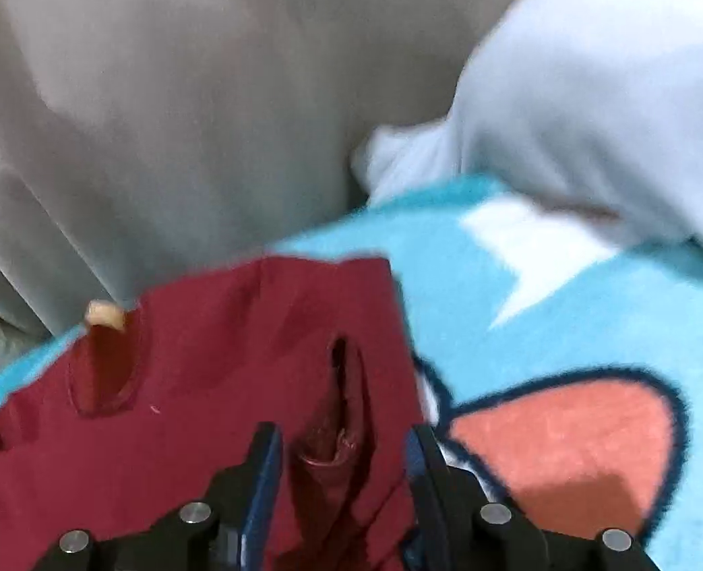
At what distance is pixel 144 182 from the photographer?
28.3 centimetres

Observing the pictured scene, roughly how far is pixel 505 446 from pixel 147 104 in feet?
0.960

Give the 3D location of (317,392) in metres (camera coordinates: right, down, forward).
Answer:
(-0.015, 0.048, 0.182)

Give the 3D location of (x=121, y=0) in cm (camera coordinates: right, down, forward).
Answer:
(-12.9, -16.9, 16.9)

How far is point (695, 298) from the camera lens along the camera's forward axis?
0.595 ft

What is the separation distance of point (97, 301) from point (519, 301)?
39.6 centimetres

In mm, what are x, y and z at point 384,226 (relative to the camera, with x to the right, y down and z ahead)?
(23, -41, 283)

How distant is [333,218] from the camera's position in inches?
14.15

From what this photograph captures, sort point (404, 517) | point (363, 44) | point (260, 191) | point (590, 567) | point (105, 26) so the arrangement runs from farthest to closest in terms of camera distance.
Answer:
point (260, 191), point (363, 44), point (105, 26), point (404, 517), point (590, 567)

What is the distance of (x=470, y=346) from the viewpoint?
218mm

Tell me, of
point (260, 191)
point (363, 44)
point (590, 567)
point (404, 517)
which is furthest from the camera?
point (260, 191)

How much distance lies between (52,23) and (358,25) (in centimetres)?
19.3

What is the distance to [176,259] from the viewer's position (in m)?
0.355

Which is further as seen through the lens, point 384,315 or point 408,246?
point 408,246

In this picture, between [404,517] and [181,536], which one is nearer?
[181,536]

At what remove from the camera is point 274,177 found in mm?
310

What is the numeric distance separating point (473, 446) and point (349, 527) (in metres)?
0.074

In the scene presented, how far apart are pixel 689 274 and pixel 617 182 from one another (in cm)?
8.6

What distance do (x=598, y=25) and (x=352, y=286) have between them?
0.654ft

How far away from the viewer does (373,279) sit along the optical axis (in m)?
0.223

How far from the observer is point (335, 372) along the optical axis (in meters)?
0.187

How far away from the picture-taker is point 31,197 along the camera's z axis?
260mm

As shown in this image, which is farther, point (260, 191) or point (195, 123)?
point (260, 191)
